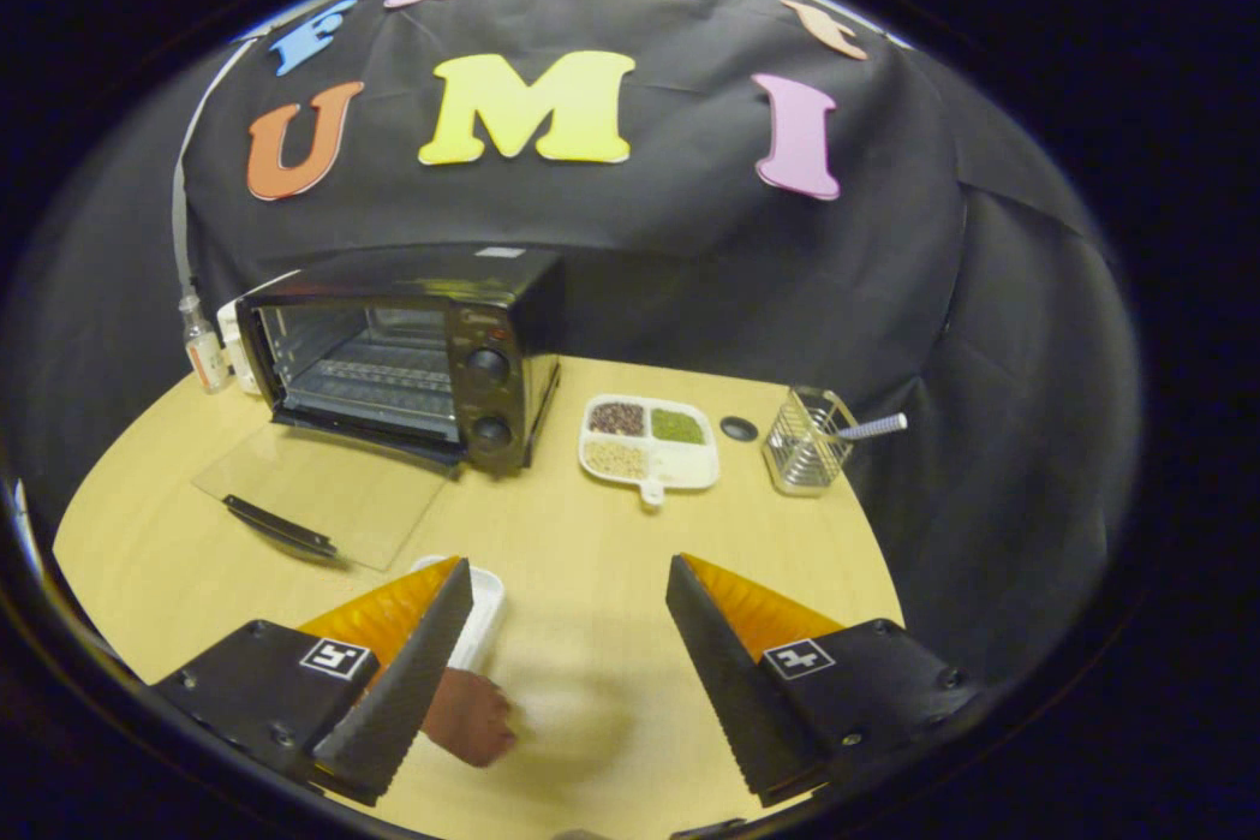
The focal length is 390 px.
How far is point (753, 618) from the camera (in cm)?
9.1
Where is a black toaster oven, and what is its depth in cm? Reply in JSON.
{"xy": [401, 337], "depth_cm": 55.5}
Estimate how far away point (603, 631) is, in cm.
24.6
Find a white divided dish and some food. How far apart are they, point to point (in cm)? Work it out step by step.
White divided dish: pixel (674, 465), depth ≈ 40.8 cm
Food: pixel (615, 459), depth ≈ 40.9 cm
Offset across the image ≈ 6.5 cm
Depth offset = 40.9 − 40.8 = 0.1 cm
Total distance = √(offset across the image² + depth offset²) = √(6.5² + 0.1²) = 6.5 cm
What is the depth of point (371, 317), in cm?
55.7
